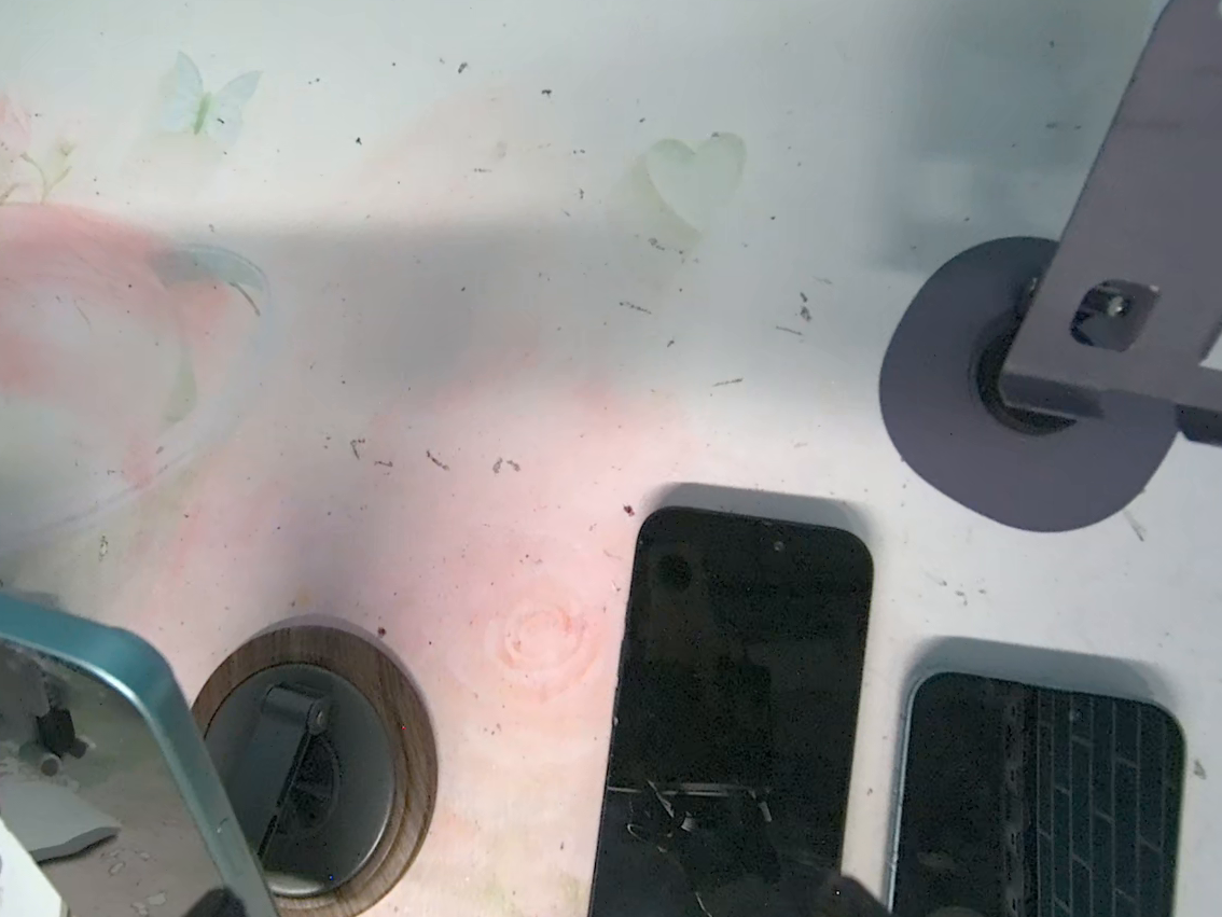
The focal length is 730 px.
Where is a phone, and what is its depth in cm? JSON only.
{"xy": [722, 822], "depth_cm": 22.5}
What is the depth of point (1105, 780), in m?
0.21
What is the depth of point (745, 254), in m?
0.25
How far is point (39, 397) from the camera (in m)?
0.30
